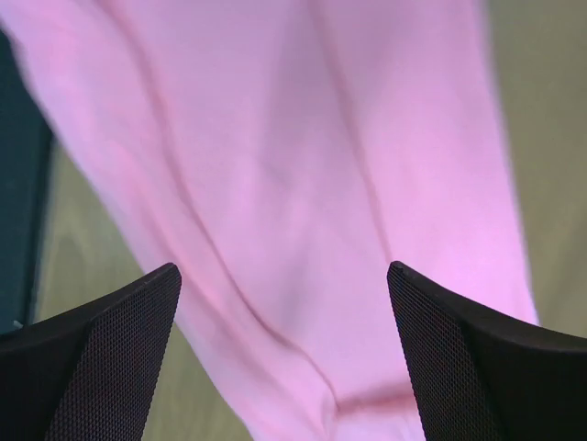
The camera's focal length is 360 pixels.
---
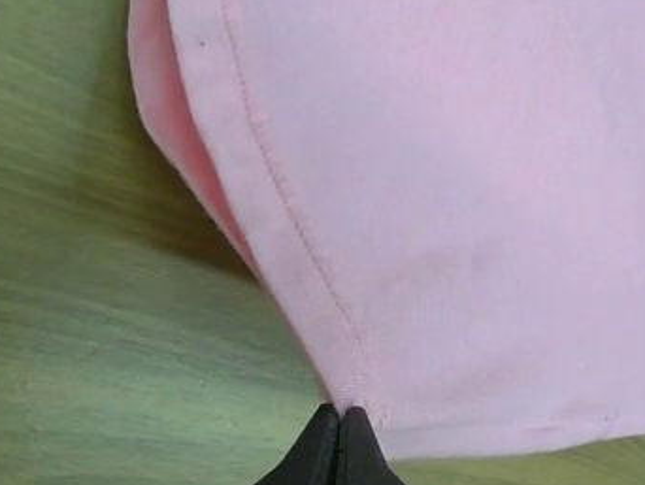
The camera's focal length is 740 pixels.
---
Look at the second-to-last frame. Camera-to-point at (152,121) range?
around 229 mm

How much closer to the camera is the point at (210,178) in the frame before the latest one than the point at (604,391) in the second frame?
97 mm

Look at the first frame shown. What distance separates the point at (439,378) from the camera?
around 97 mm

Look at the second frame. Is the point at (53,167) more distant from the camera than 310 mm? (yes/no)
no

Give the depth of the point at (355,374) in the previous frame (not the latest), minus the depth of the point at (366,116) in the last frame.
42 mm

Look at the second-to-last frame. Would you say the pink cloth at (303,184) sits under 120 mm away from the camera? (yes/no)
no

